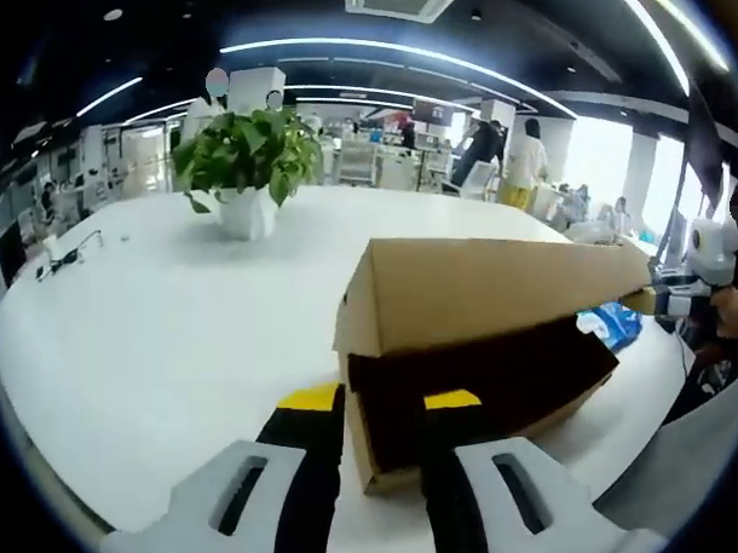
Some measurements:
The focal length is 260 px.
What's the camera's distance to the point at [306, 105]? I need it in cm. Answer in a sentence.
Along the camera's viewing axis, the point at [306, 105] is 527 cm out.

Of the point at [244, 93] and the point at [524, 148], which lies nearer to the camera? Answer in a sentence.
Comparing the point at [244, 93] and the point at [524, 148], the smaller distance from the camera belongs to the point at [524, 148].

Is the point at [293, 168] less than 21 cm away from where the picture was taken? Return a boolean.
false

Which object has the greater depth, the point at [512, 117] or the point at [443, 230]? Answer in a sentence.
Depth comparison of the point at [512, 117] and the point at [443, 230]: the farther is the point at [512, 117].

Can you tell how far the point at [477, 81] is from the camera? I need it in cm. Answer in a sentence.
The estimated depth of the point at [477, 81] from the camera is 386 cm.

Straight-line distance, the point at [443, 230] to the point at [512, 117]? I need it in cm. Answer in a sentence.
distance from the point at [443, 230] to the point at [512, 117] is roughly 633 cm

